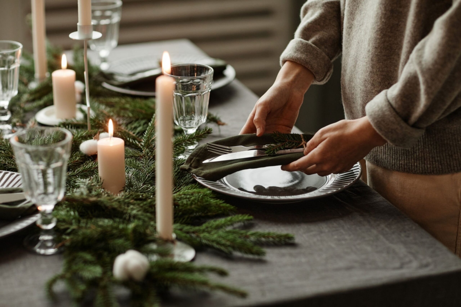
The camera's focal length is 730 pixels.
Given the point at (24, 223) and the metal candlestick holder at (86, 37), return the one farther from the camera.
the metal candlestick holder at (86, 37)
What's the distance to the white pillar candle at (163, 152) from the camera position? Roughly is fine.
around 95 centimetres
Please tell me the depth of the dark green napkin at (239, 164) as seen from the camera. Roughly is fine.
around 116 centimetres
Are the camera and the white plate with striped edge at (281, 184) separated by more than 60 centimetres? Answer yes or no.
yes
